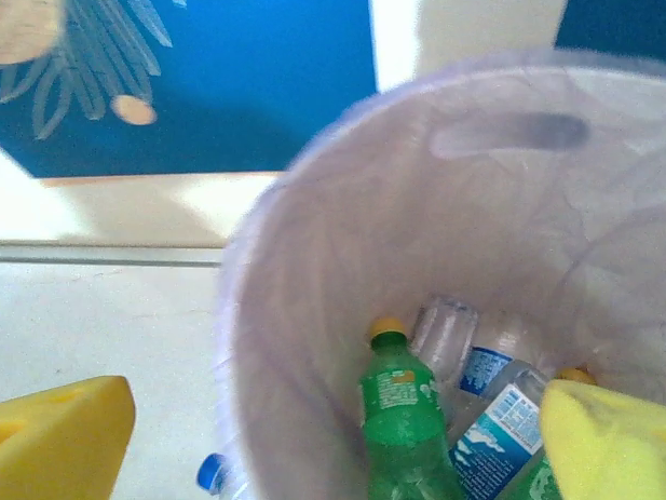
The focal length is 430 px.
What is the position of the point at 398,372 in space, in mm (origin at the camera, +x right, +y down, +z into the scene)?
(49, 91, 317)

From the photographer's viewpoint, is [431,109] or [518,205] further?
[518,205]

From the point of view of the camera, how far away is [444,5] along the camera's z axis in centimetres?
27.7

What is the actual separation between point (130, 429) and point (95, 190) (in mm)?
487

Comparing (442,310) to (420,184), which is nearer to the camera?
(420,184)

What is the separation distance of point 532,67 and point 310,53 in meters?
0.168

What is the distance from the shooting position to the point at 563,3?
0.268m

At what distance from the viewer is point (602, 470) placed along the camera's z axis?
7.4cm

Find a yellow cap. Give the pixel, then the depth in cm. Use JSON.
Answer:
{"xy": [388, 327], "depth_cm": 36.9}

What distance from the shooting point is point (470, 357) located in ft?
1.247

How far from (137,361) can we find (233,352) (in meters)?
0.394

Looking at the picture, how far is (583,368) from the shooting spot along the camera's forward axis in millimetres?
370

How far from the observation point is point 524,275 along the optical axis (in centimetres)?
34.6

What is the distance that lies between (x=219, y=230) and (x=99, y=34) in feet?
0.880

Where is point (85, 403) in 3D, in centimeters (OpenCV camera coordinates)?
(-4.6, 2.9, 7.8)

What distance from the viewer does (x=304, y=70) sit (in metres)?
0.332

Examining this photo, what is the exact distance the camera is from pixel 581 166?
251 mm

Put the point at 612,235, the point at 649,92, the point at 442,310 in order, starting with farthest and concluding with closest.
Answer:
1. the point at 442,310
2. the point at 612,235
3. the point at 649,92
